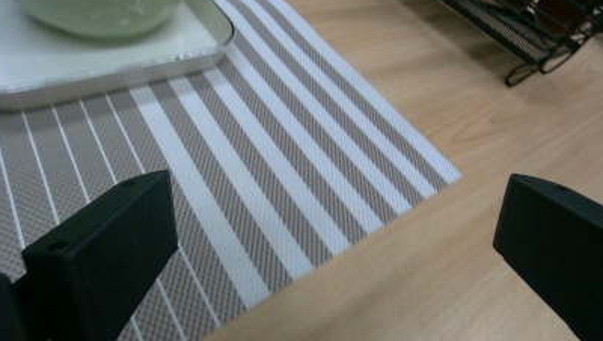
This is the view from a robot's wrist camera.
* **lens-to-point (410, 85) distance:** 25 cm.
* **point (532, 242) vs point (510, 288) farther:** Point (510, 288).
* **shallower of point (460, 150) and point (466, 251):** Point (466, 251).
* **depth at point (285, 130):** 20 cm.
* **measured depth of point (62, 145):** 16 cm.
